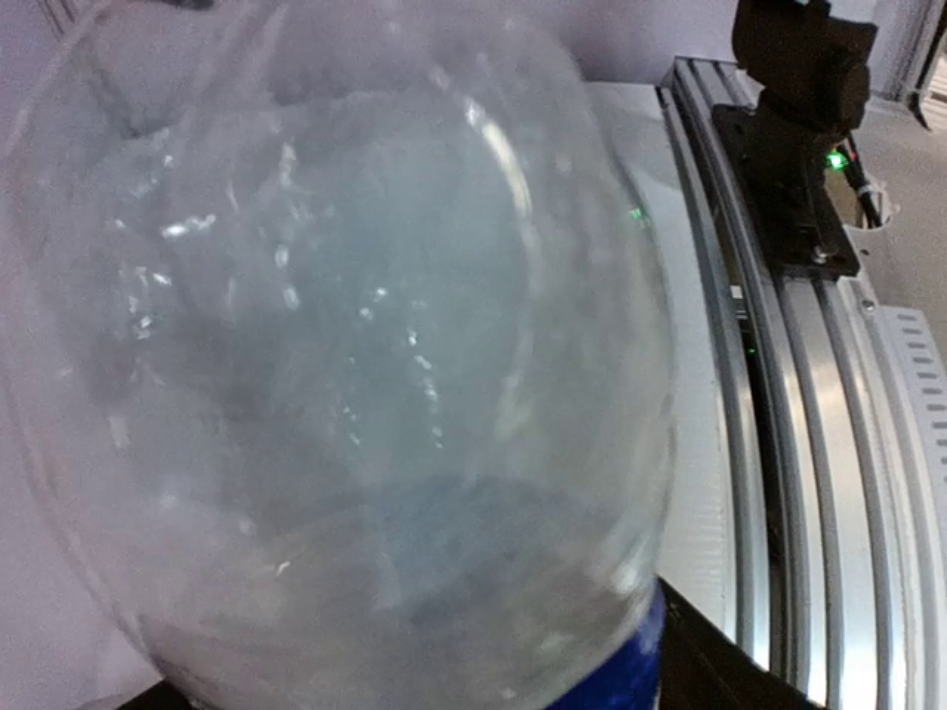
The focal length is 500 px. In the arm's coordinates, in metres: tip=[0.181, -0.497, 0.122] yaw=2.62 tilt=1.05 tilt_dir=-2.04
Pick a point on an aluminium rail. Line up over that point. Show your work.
Aluminium rail: at (829, 444)
Going straight down, the gripper lands at: (493, 634)
Gap right in the image ≈ 0.174 m
Gap up in the image ≈ 0.070 m
Image right, in the arm's axes = (cos(yaw), sin(yaw)) = (cos(2.62), sin(2.62)) = (-0.867, 0.498)
Image up, in the arm's axes = (-sin(yaw), cos(yaw)) = (-0.498, -0.867)
Move = gap right × image right + gap up × image up = 0.174 × (-0.867, 0.498) + 0.070 × (-0.498, -0.867) = (-0.186, 0.026) m
Goal = tip + move = (0.181, -0.497) + (-0.186, 0.026) = (-0.005, -0.471) m
Distance to move = √((-0.186)² + 0.026²) = 0.188 m
Lined up before the move (within 0.02 m)? 0.188 ≥ 0.02, so no
